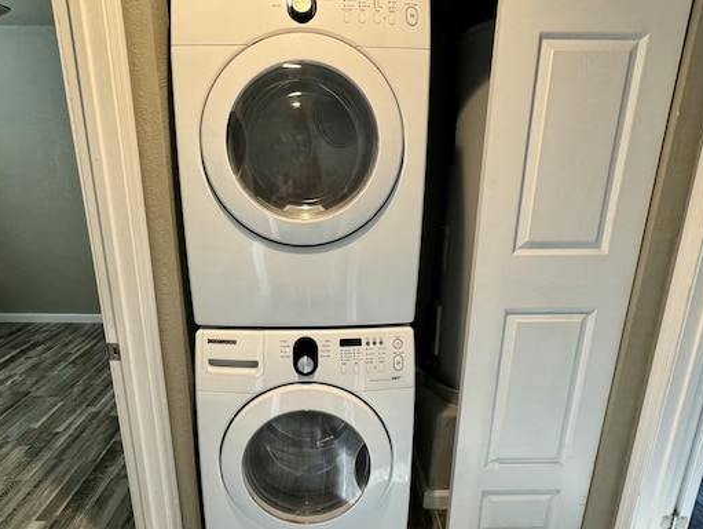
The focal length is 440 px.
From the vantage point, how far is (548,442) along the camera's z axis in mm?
1426

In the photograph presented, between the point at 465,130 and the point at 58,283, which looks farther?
the point at 58,283

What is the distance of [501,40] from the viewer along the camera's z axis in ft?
3.71

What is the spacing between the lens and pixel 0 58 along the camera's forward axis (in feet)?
9.84

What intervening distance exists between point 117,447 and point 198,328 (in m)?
1.20

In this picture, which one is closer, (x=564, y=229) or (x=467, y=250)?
(x=564, y=229)

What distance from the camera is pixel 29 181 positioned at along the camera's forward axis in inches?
125

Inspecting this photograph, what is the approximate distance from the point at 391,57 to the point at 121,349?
1.00 metres

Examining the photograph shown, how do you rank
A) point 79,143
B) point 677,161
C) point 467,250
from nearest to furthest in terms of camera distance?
point 79,143 → point 677,161 → point 467,250

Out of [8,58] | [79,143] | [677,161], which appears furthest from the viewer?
[8,58]

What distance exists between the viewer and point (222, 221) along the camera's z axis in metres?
1.09

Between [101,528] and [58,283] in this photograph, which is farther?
[58,283]

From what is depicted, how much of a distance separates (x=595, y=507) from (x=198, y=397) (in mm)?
1311

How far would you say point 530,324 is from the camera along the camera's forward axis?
1.32 metres

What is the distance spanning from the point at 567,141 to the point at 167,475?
57.2 inches

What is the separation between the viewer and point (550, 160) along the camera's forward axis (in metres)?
1.20

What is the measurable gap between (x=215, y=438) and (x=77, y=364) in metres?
2.10

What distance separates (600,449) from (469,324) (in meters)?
0.61

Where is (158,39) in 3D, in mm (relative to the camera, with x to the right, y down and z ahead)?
(-472, -548, 1070)

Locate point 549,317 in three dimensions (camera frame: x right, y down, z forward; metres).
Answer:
(0.57, 0.15, 1.32)

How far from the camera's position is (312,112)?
114 cm

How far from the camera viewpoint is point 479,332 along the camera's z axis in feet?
4.32

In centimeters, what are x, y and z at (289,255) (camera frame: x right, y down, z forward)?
(-16, -2, 113)
